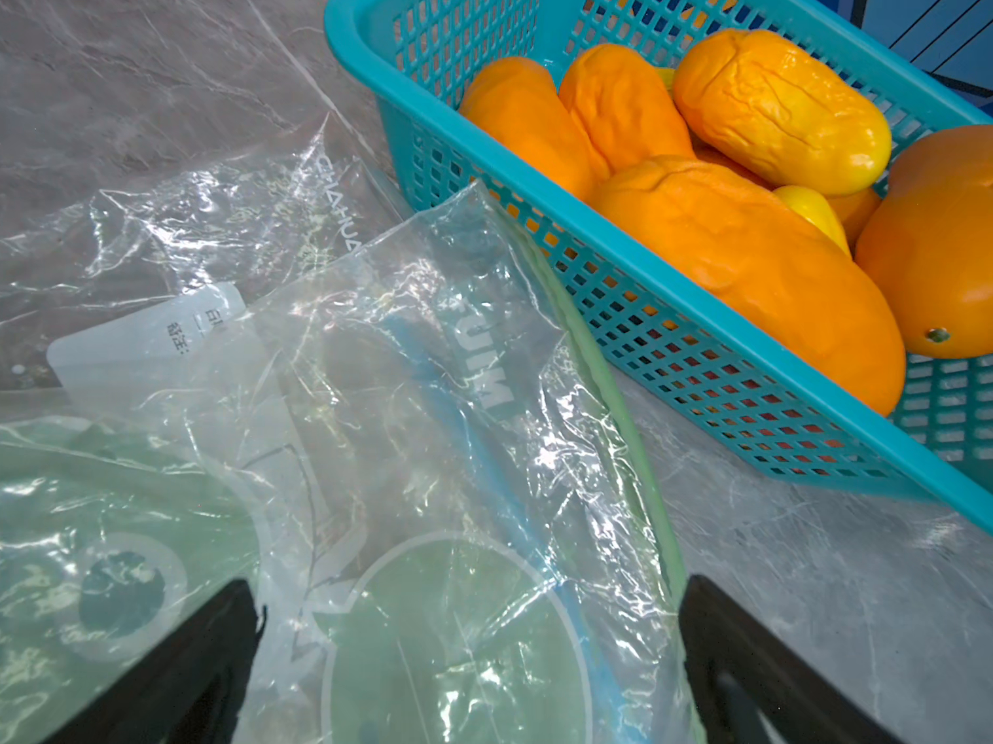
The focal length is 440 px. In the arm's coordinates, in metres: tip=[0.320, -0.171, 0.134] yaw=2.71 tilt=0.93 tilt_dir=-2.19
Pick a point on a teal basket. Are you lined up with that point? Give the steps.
Teal basket: pixel (980, 442)
Going straight down, the gripper lands at: (406, 586)
Gap right in the image: about 0.246 m
Gap up in the image: about 0.056 m
Image right, in the arm's axes = (cos(yaw), sin(yaw)) = (cos(2.71), sin(2.71)) = (-0.908, 0.418)
Image up, in the arm's axes = (-sin(yaw), cos(yaw)) = (-0.418, -0.908)
Move = gap right * image right + gap up * image up = 0.246 * (-0.908, 0.418) + 0.056 * (-0.418, -0.908) = (-0.247, 0.052) m
Goal = tip + move = (0.320, -0.171) + (-0.247, 0.052) = (0.073, -0.119) m
Distance to move = sqrt((-0.247)^2 + 0.052^2) = 0.252 m
Lined up (within 0.02 m)? 0.252 >= 0.02, so no
